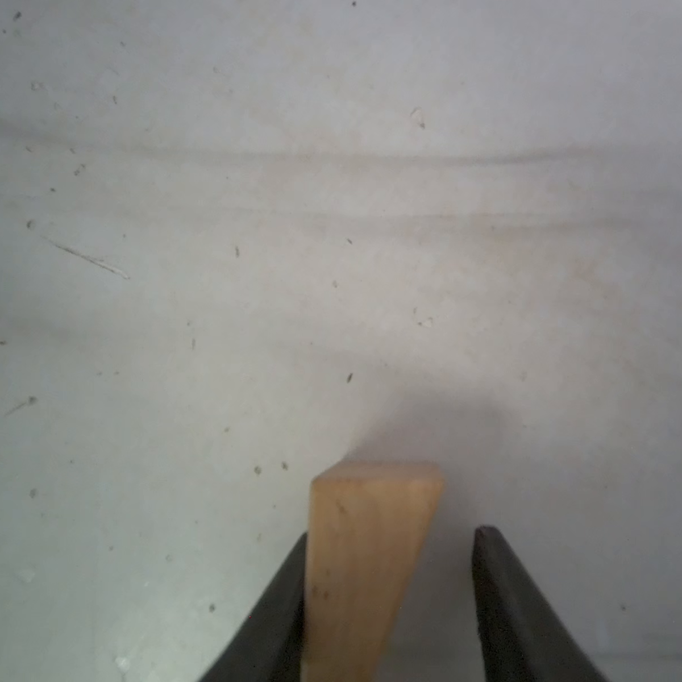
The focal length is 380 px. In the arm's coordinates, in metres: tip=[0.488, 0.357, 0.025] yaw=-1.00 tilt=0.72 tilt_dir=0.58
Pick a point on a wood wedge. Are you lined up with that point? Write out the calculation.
Wood wedge: at (366, 578)
Where the gripper would land if lowered straight down: (399, 553)
Error right in the image ~ -0.006 m
Error up in the image ~ 0.002 m
Image right, in the arm's axes = (cos(yaw), sin(yaw)) = (cos(-1.00), sin(-1.00)) = (0.540, -0.841)
Image up, in the arm's axes = (-sin(yaw), cos(yaw)) = (0.841, 0.540)
Move = error right * image right + error up * image up = -0.006 * (0.540, -0.841) + 0.002 * (0.841, 0.540) = (-0.002, 0.006) m
Target = tip + move = (0.488, 0.357) + (-0.002, 0.006) = (0.486, 0.363) m
Distance to move = sqrt((-0.002)**2 + 0.006**2) = 0.006 m
Lined up (within 0.02 m)? 0.006 < 0.02, so yes
